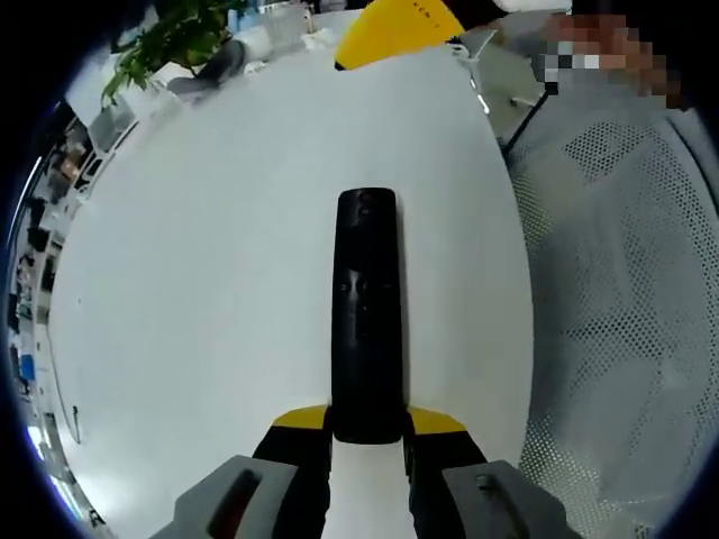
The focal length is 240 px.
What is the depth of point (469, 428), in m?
0.116
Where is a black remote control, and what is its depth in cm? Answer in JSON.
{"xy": [367, 399], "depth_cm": 10.4}
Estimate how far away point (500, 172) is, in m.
0.164
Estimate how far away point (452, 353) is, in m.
0.129
